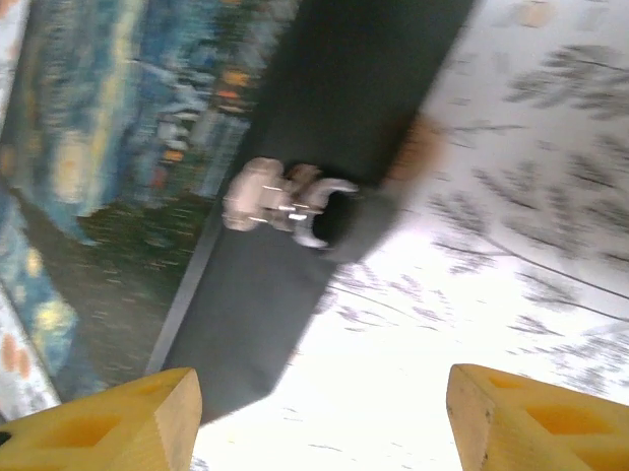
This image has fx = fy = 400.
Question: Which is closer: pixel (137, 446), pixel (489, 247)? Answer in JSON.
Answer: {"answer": "pixel (137, 446)"}

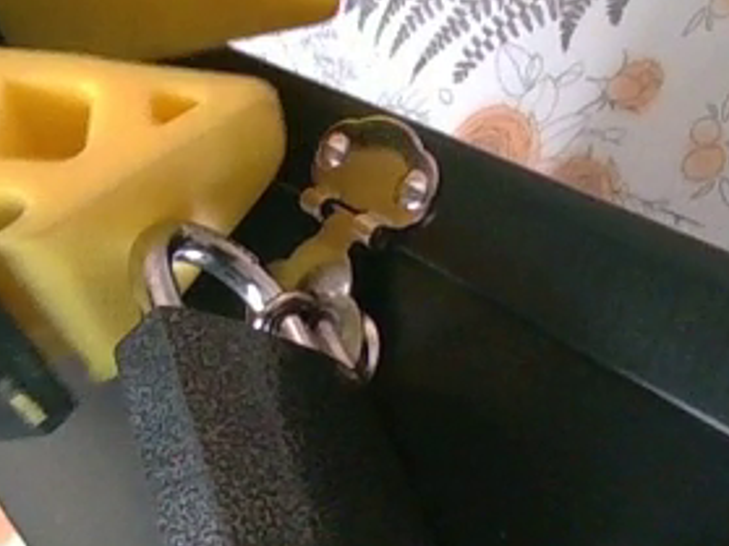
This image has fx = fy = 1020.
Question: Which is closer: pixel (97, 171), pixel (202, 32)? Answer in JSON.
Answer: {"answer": "pixel (97, 171)"}

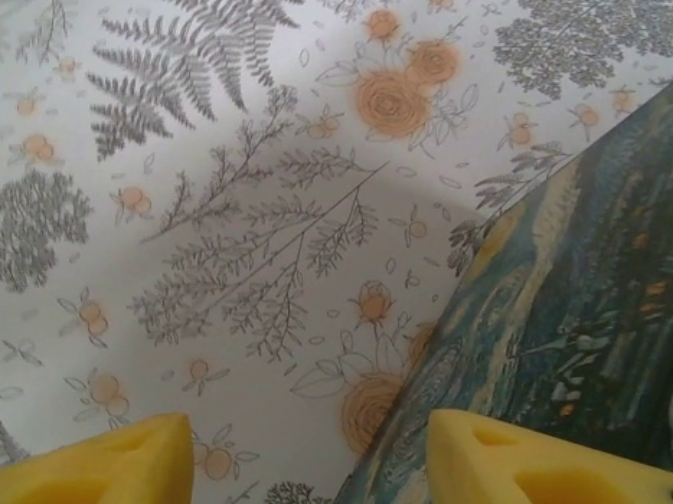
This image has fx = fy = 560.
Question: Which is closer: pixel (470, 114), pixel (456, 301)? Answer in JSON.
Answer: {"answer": "pixel (456, 301)"}

